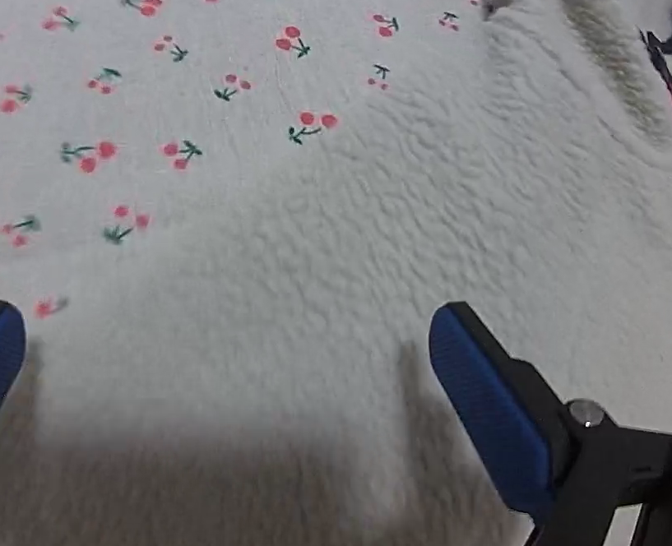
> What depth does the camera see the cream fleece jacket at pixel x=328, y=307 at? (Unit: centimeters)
It's 12.9cm away.
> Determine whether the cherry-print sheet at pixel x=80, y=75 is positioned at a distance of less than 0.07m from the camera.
no
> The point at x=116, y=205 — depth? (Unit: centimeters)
Close to 12.9cm.
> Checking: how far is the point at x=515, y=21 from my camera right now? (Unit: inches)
I'd say 6.4in.
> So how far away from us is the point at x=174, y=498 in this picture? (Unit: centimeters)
The camera is 10.9cm from the point at x=174, y=498.
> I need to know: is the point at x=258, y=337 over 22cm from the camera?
no
